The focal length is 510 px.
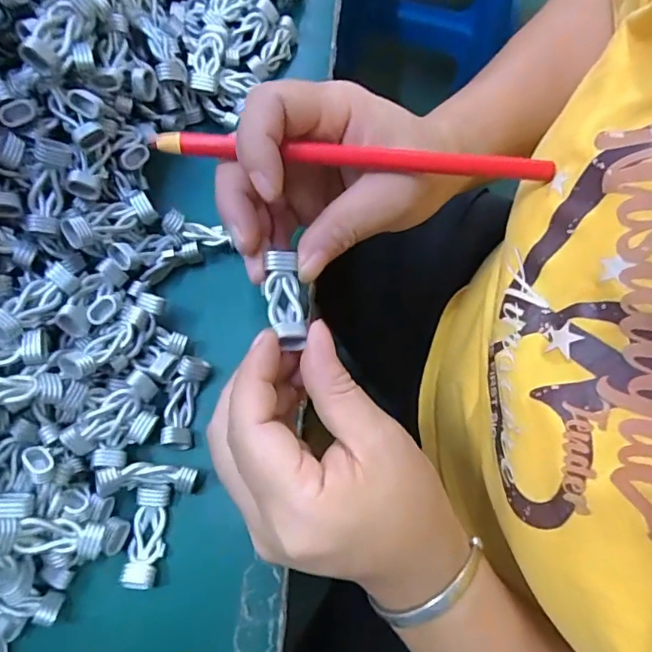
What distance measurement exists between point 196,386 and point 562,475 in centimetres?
17.2

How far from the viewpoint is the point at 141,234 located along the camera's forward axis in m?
0.279

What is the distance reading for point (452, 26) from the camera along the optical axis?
1.001 m

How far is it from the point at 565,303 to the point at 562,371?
0.030 meters

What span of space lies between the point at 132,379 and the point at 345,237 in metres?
0.118

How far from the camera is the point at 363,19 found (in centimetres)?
94.2

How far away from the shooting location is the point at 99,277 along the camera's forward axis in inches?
10.18

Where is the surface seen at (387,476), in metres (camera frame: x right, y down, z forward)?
(0.022, 0.055, 0.186)

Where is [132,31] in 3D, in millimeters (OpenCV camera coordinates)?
(-107, -162, 282)

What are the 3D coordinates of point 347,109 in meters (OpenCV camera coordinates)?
(0.009, -0.091, 0.215)

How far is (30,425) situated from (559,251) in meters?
0.245

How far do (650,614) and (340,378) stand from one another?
0.120 m

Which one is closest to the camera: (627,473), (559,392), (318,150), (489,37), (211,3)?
(627,473)

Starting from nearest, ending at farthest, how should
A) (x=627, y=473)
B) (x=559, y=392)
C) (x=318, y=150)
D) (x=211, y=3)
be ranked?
(x=627, y=473), (x=559, y=392), (x=318, y=150), (x=211, y=3)

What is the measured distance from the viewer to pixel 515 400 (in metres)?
0.205

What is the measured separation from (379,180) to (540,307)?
8.7cm

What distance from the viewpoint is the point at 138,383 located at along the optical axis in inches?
9.38

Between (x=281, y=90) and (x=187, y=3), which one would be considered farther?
(x=187, y=3)

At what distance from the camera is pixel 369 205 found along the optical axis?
224 mm

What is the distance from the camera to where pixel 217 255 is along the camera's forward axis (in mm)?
291

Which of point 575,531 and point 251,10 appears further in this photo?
point 251,10

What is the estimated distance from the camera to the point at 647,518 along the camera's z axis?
0.492ft
